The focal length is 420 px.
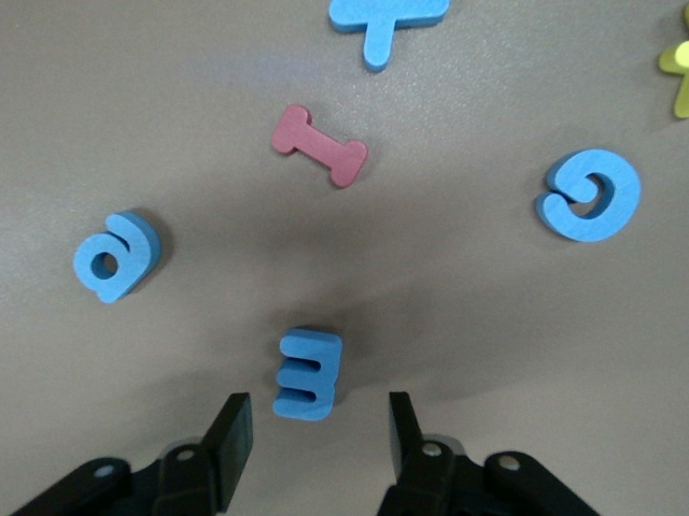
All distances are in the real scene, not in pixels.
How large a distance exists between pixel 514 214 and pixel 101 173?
0.15m

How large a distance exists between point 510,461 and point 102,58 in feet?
0.59

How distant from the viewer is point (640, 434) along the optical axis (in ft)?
0.56

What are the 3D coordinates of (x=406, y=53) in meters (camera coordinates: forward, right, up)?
(0.139, 0.020, 0.070)

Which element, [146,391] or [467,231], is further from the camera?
[146,391]

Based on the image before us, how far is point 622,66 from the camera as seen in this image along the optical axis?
138 mm

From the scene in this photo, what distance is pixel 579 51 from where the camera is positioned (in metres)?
0.14

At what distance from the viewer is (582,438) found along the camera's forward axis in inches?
6.80

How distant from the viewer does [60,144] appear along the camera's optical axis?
0.493 ft

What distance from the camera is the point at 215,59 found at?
14.2 centimetres

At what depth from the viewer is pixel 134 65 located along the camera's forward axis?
0.469 ft

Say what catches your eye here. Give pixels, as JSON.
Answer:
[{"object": "yellow letter", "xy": [678, 70]}]

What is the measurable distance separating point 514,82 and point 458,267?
6.7cm

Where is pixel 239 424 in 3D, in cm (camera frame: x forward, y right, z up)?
(14.1, -3.6, -5.6)

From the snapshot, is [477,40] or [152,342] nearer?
[477,40]

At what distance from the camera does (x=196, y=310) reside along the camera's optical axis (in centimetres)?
16.5

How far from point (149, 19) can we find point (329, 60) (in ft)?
0.20

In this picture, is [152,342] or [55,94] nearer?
[55,94]
